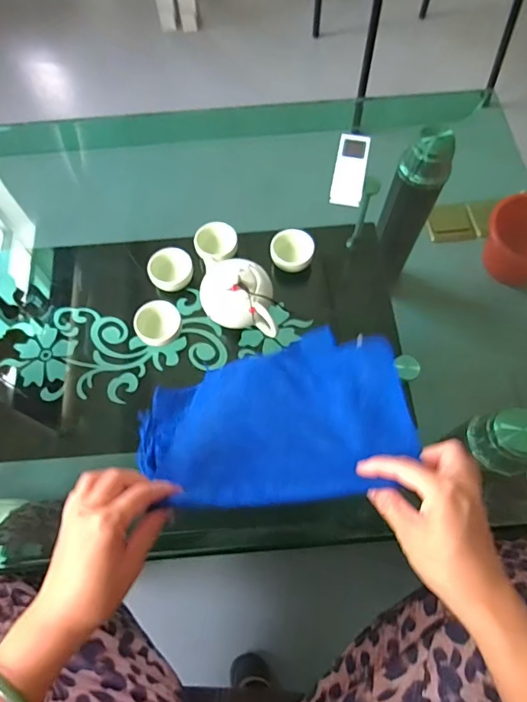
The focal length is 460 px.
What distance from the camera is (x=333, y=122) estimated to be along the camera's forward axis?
76.3 cm

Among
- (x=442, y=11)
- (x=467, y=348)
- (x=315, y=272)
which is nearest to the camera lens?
(x=315, y=272)

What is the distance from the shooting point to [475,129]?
1.290m

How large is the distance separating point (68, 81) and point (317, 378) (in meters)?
1.593

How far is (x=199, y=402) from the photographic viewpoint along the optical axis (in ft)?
1.685

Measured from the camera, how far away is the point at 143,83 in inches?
61.63

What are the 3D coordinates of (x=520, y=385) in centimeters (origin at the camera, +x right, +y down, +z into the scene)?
(60.6, 8.2, 107.9)

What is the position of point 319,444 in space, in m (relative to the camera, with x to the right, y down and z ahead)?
(0.054, 0.090, 0.440)

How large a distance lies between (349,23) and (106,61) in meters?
0.794

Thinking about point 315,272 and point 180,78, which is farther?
point 180,78

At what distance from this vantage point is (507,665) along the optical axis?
0.285 m

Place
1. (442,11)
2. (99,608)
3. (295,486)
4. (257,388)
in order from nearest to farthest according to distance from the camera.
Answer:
(99,608), (295,486), (257,388), (442,11)

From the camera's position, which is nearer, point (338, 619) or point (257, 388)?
point (257, 388)

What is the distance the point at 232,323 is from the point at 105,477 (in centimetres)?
25.7

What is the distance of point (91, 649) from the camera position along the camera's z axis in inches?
17.94

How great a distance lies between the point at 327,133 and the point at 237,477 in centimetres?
61.4

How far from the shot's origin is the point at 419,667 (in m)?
0.428

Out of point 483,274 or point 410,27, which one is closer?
point 483,274

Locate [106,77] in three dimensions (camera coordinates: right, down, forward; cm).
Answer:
(-52.9, -92.1, 153.9)

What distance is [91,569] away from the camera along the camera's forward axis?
0.335 m

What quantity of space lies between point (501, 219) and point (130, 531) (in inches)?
39.90

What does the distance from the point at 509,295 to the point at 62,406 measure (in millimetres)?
992

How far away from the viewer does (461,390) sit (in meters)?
1.146
